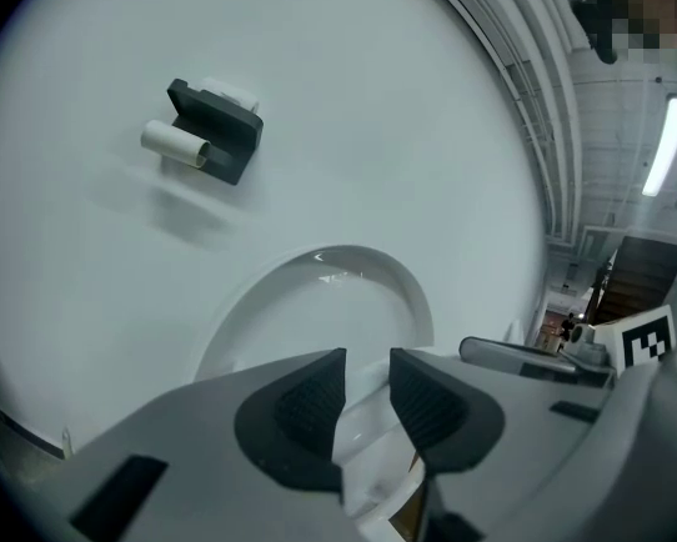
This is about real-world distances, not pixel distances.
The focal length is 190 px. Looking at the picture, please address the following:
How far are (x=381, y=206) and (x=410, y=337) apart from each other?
0.33m

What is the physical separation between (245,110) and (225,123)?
0.132ft

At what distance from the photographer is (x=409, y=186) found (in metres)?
0.49

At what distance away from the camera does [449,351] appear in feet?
2.65

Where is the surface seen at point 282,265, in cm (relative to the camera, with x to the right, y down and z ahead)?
(-5.3, -0.5, 18.0)

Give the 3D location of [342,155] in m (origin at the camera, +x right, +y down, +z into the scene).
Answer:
(0.004, -0.267, 0.392)

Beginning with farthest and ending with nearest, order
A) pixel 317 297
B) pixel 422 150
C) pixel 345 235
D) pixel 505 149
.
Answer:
pixel 505 149
pixel 422 150
pixel 345 235
pixel 317 297

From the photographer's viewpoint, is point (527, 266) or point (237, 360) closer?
point (237, 360)

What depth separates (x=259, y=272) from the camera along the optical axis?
15.8 centimetres

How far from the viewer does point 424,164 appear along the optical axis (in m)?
0.51

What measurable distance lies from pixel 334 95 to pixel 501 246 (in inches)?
48.17

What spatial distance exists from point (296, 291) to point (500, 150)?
138.4cm

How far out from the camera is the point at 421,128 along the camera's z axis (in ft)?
1.55

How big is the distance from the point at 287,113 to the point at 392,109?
309mm

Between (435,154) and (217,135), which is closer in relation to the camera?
(217,135)

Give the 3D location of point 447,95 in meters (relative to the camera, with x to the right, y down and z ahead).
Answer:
(0.417, -0.712, 0.499)

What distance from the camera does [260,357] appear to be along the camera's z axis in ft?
0.61

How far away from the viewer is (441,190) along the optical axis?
0.56m

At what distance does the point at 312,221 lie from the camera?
0.40 meters

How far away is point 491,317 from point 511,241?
579 millimetres

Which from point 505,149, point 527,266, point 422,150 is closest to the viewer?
point 422,150

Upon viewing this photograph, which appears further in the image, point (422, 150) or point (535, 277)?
point (535, 277)

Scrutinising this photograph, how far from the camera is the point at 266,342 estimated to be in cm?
18.9
